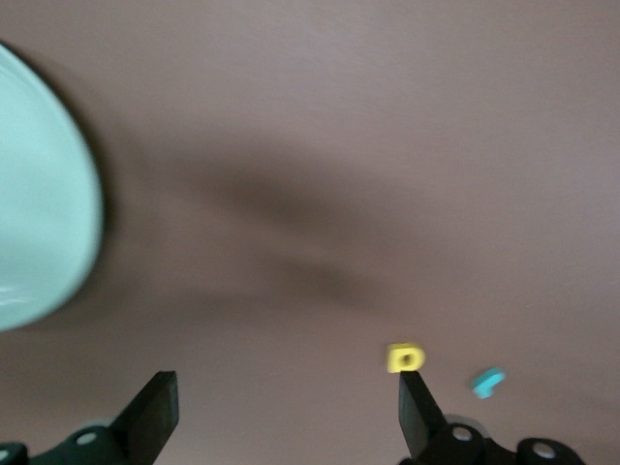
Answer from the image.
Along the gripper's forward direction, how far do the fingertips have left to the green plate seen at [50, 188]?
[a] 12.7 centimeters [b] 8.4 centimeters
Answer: [b]
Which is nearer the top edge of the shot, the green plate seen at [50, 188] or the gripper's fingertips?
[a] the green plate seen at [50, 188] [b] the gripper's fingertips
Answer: [a]
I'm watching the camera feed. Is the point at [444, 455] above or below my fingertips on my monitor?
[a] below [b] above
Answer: [a]
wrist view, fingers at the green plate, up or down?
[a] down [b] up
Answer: [b]
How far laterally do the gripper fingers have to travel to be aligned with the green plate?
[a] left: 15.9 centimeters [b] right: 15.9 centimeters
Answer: [a]
